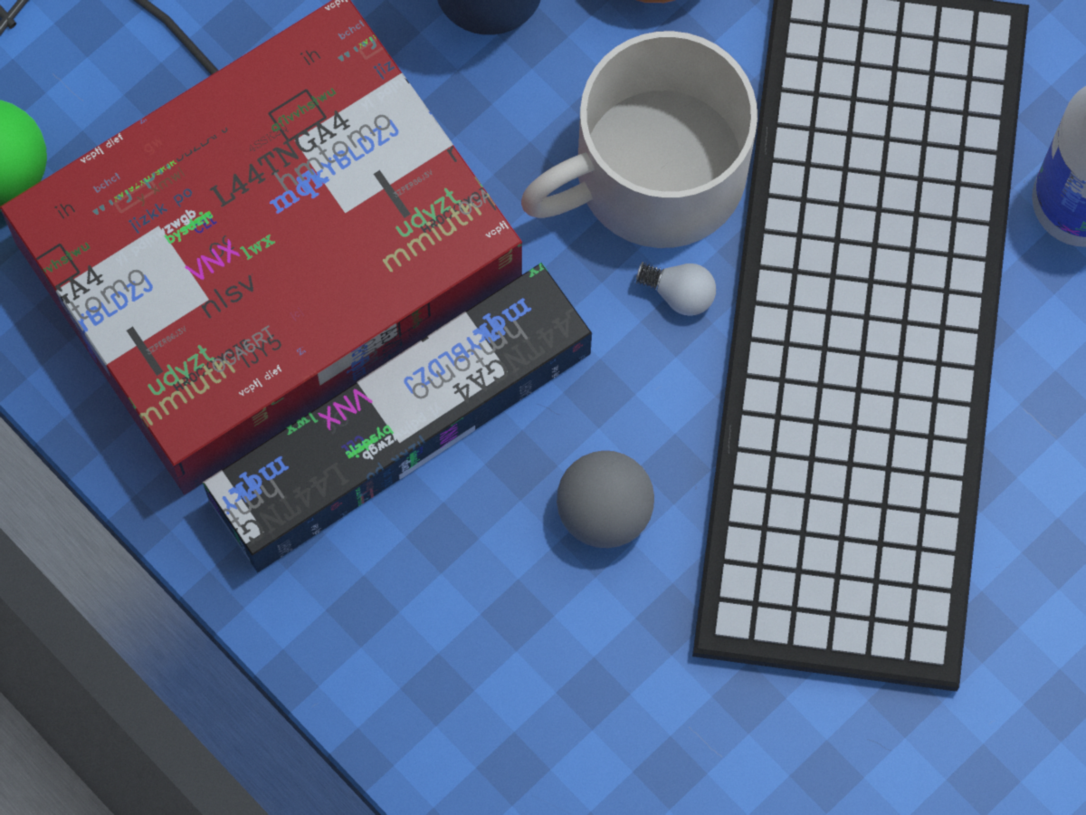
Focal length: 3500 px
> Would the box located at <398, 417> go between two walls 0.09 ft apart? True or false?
False
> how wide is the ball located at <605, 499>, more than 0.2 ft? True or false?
False
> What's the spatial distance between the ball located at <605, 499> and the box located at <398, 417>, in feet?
About 0.4 ft
